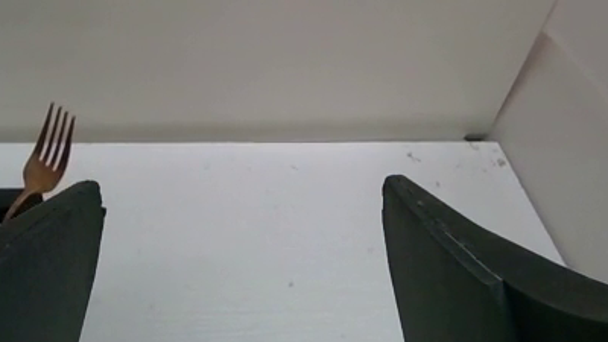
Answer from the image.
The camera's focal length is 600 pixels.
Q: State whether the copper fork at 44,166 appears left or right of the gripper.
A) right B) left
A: B
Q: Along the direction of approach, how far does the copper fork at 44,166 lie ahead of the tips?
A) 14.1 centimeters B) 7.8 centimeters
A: A
